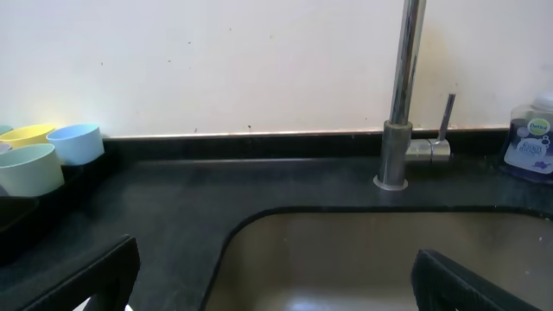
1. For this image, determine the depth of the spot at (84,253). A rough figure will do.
0.33 m
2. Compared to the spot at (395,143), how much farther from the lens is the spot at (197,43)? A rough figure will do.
0.07 m
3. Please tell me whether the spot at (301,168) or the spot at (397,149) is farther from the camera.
The spot at (301,168)
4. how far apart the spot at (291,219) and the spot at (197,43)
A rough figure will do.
0.31 m
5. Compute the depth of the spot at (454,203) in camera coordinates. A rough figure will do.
0.36 m
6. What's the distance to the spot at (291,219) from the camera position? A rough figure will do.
0.38 m
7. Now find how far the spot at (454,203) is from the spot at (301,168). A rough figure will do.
0.22 m
